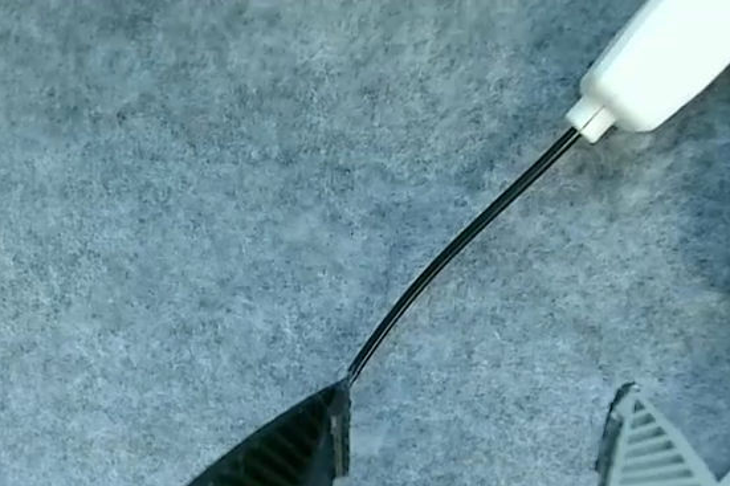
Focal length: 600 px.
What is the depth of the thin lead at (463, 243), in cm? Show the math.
Real size ~ 9.4 cm
Edges: (347, 371), (570, 128)
Size in the image = sqrt((570 - 347)**2 + (371 - 128)**2) = 330 px
Distance from the camera = focal length * real size / size in the image = 600 * 9.4 / 330 = 17.1 cm
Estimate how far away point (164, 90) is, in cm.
19.6
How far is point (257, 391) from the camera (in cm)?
20.6
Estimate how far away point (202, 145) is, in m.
0.196
